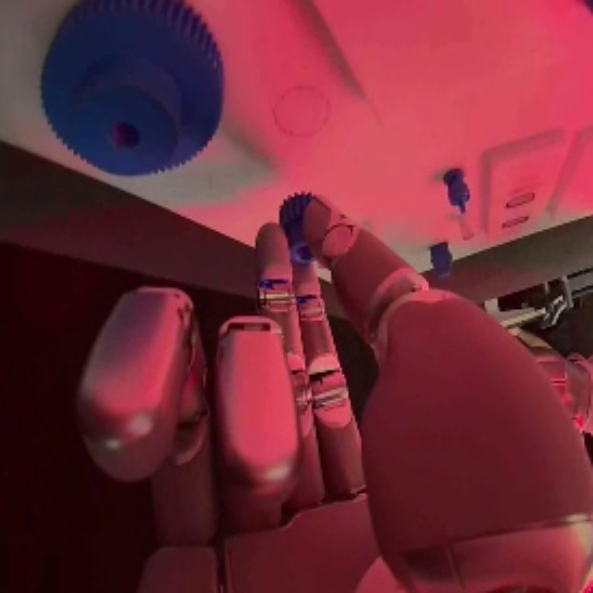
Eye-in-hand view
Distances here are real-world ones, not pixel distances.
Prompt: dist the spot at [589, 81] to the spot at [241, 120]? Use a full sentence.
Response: The distance from the spot at [589, 81] to the spot at [241, 120] is 15.9 centimetres.

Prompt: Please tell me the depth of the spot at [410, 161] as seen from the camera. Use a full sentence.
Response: From the lens, the spot at [410, 161] is about 14.4 centimetres away.

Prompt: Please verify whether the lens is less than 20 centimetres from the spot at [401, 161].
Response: Yes

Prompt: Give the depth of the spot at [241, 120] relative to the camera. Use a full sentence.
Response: The distance between the lens and the spot at [241, 120] is 11.3 centimetres.

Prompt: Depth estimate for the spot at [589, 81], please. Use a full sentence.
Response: Along the camera's viewing axis, the spot at [589, 81] is 7.6 centimetres out.

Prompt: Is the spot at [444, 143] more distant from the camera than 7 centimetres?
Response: Yes

